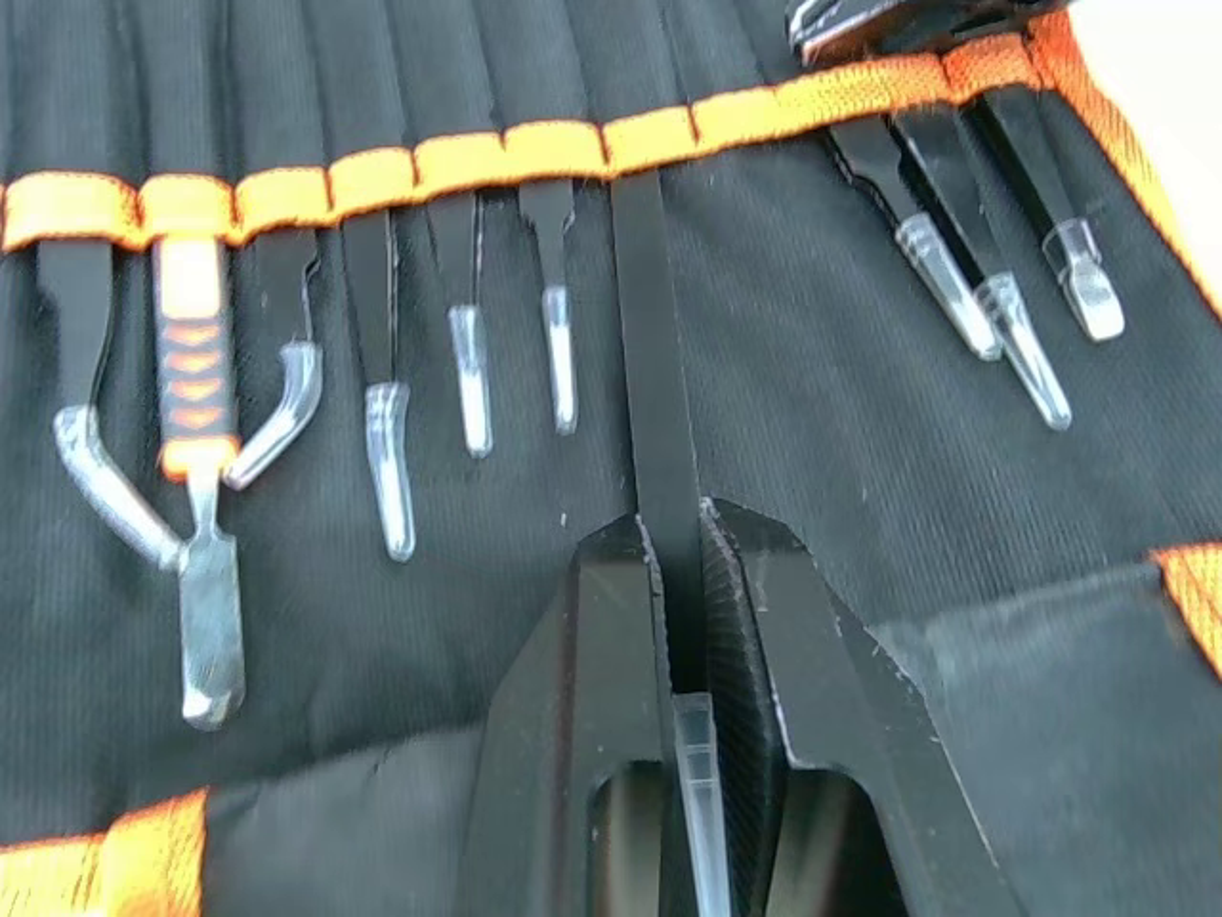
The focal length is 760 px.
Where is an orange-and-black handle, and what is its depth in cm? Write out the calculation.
Location: (188, 266)
Opposite edges: (159, 359), (230, 357)
Size in the image = √((230 - 159)² + (359 - 357)²) = 71 px
True size ≈ 1.1 cm
Distance from the camera = focal length × true size / size in the image = 760 × 1.1 / 71 = 11.8 cm
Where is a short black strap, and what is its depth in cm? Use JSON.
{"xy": [663, 453], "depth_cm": 11.0}
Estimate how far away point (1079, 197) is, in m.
0.13
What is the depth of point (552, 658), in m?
0.07
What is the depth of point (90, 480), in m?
0.11
